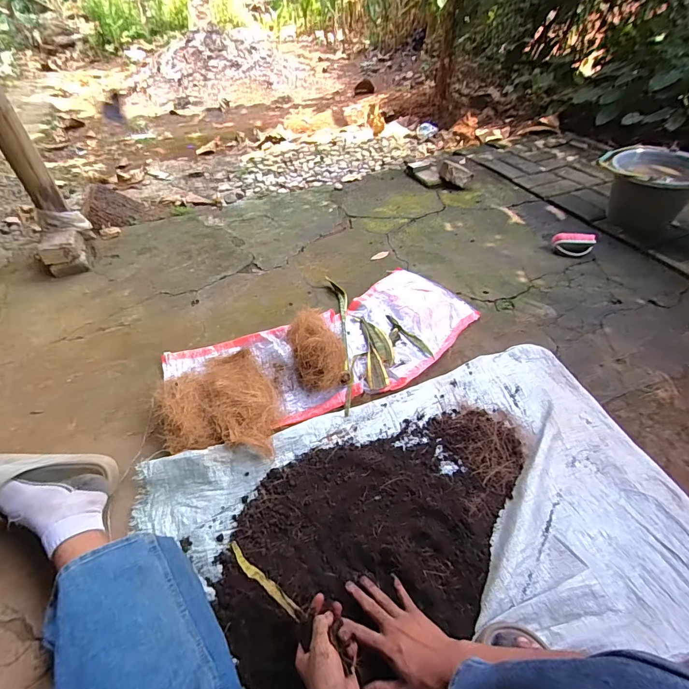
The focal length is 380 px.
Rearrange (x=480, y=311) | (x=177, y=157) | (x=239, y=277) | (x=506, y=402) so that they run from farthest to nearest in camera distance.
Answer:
(x=177, y=157) → (x=239, y=277) → (x=480, y=311) → (x=506, y=402)

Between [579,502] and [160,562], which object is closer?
[160,562]

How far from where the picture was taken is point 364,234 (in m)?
1.437

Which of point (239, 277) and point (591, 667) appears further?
point (239, 277)

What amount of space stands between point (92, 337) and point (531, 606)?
114.1 centimetres

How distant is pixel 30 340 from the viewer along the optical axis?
3.399ft

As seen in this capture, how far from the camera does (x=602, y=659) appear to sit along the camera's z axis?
192mm

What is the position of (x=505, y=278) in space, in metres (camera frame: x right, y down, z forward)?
(0.515, -0.211, 1.221)

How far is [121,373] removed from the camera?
0.937 m

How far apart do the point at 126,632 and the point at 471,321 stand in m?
0.949

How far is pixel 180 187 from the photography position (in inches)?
73.26

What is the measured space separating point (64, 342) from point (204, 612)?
827mm

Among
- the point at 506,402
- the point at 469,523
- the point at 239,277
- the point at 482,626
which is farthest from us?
the point at 239,277

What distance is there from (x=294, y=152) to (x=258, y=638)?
2212 mm

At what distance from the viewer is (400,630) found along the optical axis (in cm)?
50.7

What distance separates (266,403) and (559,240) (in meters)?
1.163

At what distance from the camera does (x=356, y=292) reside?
1137 millimetres

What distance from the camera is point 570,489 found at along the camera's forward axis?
0.697 m

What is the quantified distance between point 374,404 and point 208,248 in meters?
0.917

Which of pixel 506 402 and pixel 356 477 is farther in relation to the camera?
pixel 506 402

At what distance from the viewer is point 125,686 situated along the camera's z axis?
17.60 inches

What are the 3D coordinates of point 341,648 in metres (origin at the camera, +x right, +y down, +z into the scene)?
(-0.004, 0.374, 0.469)

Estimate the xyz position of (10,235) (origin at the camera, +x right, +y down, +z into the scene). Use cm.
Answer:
(-136.9, -44.8, 156.1)
